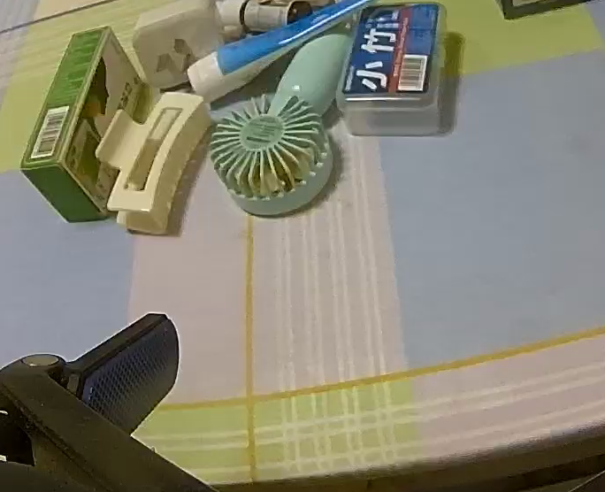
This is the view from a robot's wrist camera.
1. In this picture, how far from the camera is the green carton near <68, 126>, in cm? Roughly is fine. Answer in a sentence.
The green carton near <68, 126> sits about 36 centimetres away.
2. For this image, determine the depth of the blue tube near <280, 47>. (in cm) Roughly is fine. Tell me briefly.
About 38 centimetres from the camera.
3. Give the depth of the surface at <161, 191> relative to the camera. (in cm) Roughly is fine. Tell me briefly.
Looks like 37 centimetres.
